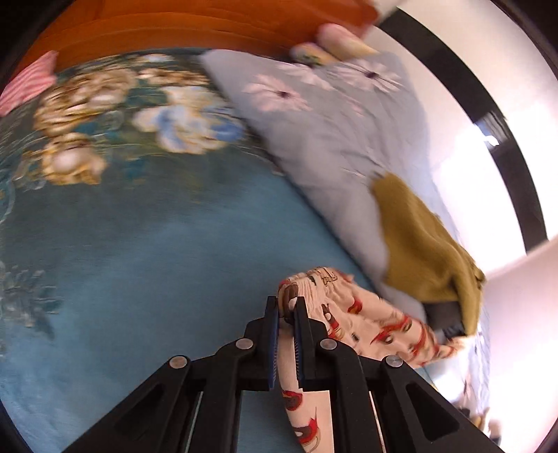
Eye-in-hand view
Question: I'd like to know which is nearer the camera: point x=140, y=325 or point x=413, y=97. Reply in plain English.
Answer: Weighing point x=140, y=325 against point x=413, y=97 for camera distance, the nearer is point x=140, y=325.

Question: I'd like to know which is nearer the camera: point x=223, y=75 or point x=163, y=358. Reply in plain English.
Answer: Weighing point x=223, y=75 against point x=163, y=358 for camera distance, the nearer is point x=163, y=358.

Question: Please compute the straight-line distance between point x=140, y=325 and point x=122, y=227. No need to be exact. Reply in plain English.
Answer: The segment joining point x=140, y=325 and point x=122, y=227 has a length of 4 in.

